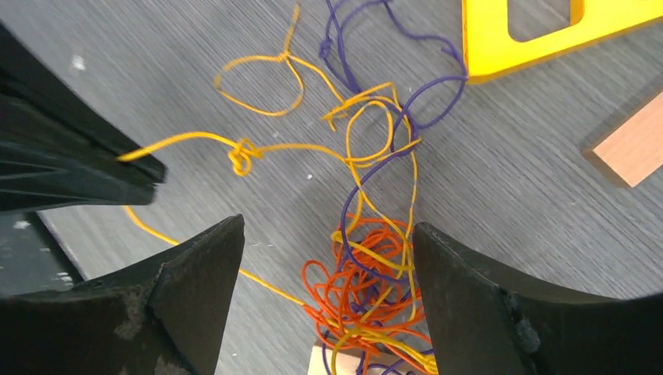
1. Which sits closer to the frame's right border: the small wooden block at <627, 155> or the yellow knot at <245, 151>?
The small wooden block.
2. For someone facing the lens head-on, which arm, left or right, could reach the small wooden block at <627, 155> without crossing their body?
Left.
